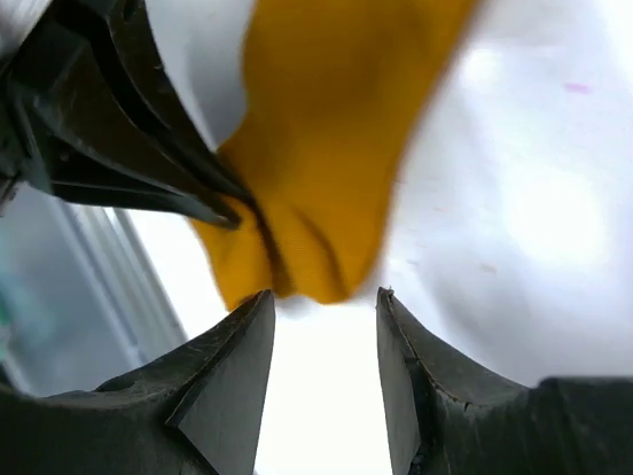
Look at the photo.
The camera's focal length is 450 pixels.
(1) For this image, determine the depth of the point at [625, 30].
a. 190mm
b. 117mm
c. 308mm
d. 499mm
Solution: b
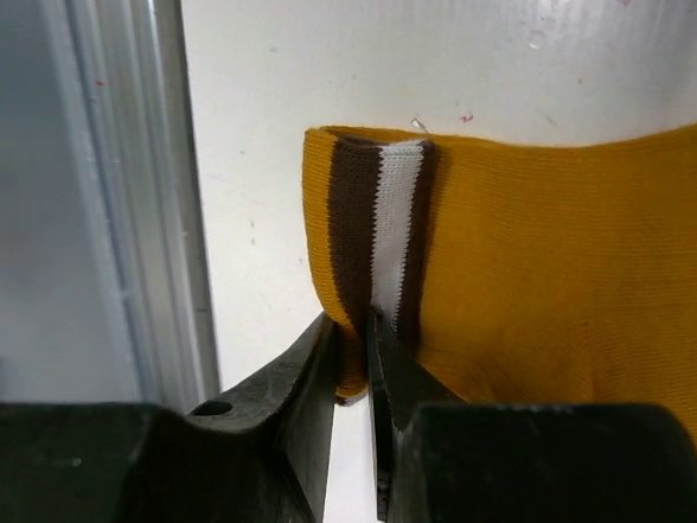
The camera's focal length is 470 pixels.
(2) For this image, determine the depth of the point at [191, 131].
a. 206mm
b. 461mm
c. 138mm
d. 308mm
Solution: a
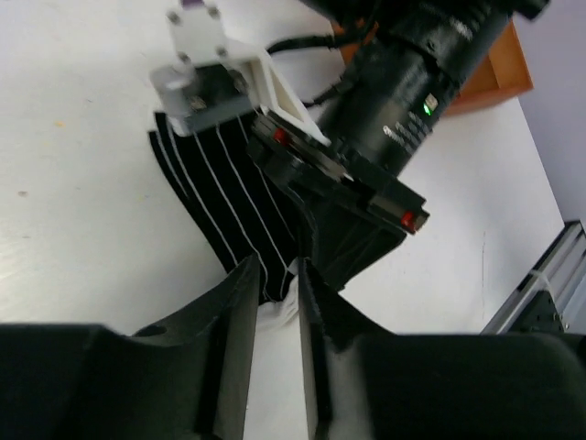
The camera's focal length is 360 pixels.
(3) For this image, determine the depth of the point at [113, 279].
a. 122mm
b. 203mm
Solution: b
